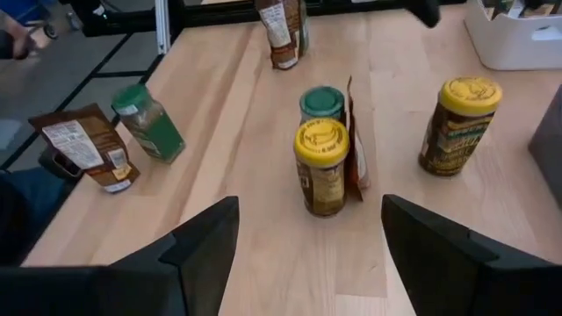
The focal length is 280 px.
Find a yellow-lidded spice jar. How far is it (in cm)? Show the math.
Position in the image: (322, 137)
Edges: (298, 167), (343, 167)
Span in pixels = 343 - 298 = 45 px
True span: about 4.1 cm
Depth = focal length * true span / span in pixels = 280 * 4.1 / 45 = 25.5 cm
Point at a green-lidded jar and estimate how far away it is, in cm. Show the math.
Position in the image: (145, 118)
Edges: (122, 89), (176, 156)
Span in pixels = sqrt((176 - 122)^2 + (156 - 89)^2) = 86 px
True span: about 10.9 cm
Depth = focal length * true span / span in pixels = 280 * 10.9 / 86 = 35.5 cm
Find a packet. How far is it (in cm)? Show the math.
Position in the image: (79, 132)
Edges: (62, 112), (127, 186)
Span in pixels = sqrt((127 - 62)^2 + (186 - 112)^2) = 98 px
True span: about 11.6 cm
Depth = focal length * true span / span in pixels = 280 * 11.6 / 98 = 33.1 cm
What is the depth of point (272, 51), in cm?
48.3
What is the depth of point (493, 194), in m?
0.302
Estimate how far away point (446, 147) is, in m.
0.286
